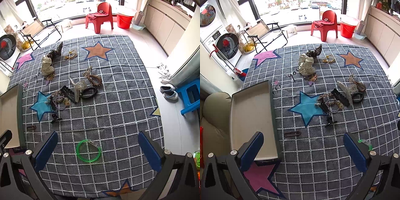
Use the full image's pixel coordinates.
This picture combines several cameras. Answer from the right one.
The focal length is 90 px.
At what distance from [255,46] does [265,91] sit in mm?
1392

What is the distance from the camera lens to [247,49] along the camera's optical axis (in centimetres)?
159.1

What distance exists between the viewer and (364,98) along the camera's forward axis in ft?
1.023

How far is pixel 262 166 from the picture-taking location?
256mm

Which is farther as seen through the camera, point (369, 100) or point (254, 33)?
point (254, 33)

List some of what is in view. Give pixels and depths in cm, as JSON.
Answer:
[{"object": "brown hair clip", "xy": [292, 133], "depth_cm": 29.7}, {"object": "open tray", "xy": [252, 120], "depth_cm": 33.4}]

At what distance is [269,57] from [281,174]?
1.852ft

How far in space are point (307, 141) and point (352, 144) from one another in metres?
0.221

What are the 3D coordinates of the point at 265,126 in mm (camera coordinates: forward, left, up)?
(316, 125, -94)

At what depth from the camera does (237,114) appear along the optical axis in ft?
1.165

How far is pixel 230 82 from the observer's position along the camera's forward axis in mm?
1058

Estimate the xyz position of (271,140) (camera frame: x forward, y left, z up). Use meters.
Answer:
(0.292, 0.097, -0.137)

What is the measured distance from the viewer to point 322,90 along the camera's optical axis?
1.149ft

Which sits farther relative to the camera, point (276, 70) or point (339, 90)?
point (276, 70)

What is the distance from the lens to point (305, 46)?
0.491 meters

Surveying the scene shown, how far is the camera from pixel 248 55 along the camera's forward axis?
5.087 ft

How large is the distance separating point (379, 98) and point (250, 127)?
0.542 metres

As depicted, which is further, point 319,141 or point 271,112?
point 271,112
